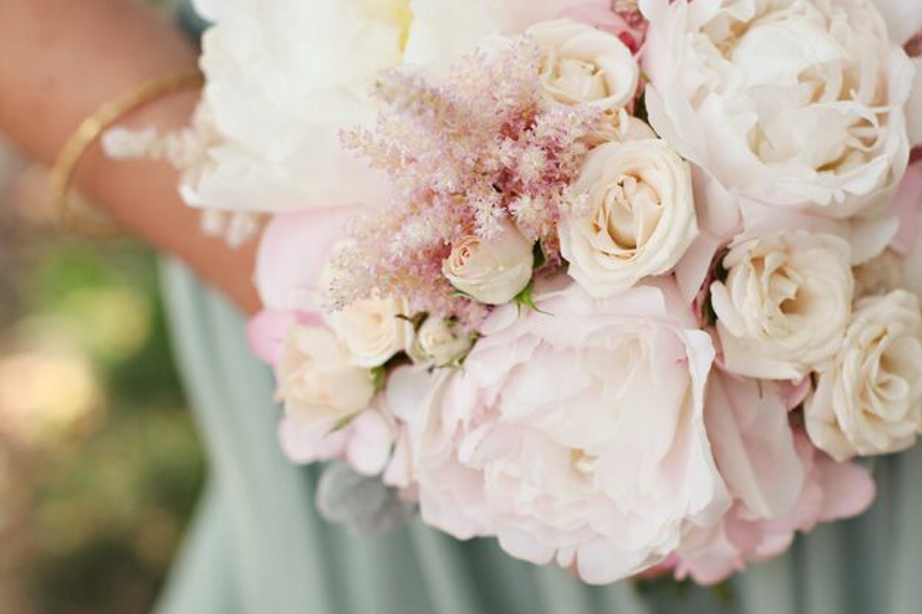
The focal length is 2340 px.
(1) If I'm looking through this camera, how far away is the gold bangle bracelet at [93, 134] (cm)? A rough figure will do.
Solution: The gold bangle bracelet at [93, 134] sits about 79 cm away.
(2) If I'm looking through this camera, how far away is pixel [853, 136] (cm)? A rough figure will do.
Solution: Pixel [853, 136] sits about 63 cm away.
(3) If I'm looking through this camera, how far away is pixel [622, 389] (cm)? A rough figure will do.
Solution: Pixel [622, 389] sits about 63 cm away.
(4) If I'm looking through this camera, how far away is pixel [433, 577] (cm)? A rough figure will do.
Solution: Pixel [433, 577] sits about 89 cm away.
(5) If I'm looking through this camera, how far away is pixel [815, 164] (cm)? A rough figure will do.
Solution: Pixel [815, 164] sits about 62 cm away.
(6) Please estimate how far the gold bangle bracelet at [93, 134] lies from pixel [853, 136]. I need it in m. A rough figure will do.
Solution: That's roughly 0.29 m.
